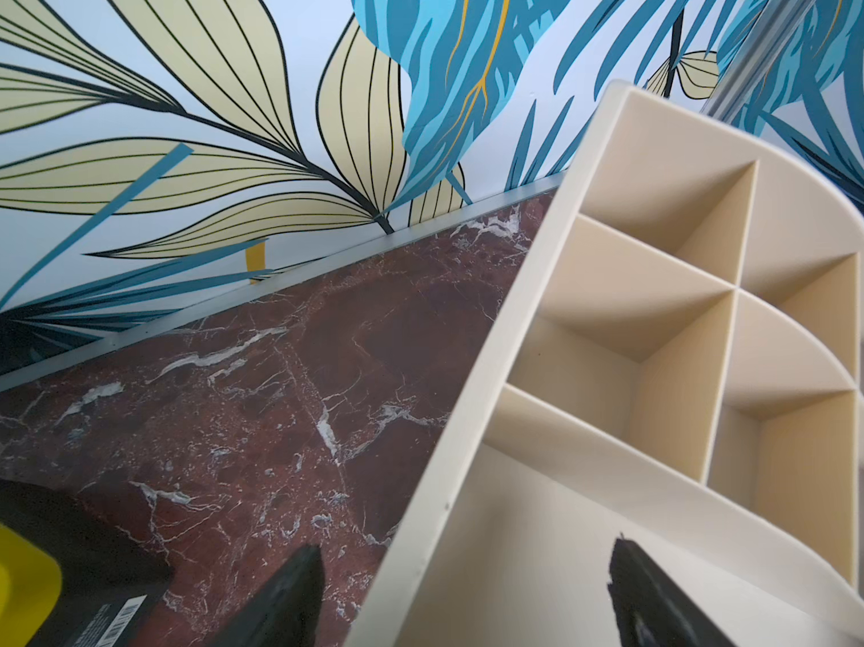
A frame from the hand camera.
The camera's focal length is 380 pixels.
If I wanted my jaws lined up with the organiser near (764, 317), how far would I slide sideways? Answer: 95 millimetres to the right
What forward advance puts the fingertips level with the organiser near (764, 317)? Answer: 50 millimetres
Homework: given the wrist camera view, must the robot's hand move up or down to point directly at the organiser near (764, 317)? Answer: up
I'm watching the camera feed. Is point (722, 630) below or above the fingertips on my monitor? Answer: below
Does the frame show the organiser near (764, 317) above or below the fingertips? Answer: above
